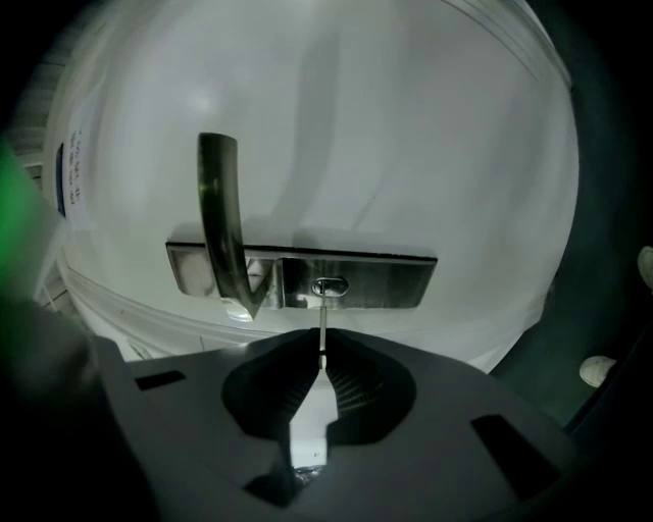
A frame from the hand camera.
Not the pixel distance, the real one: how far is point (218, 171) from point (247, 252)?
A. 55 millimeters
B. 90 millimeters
B.
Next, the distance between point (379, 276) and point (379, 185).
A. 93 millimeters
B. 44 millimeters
A.
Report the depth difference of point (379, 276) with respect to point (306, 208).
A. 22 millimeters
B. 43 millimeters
A.
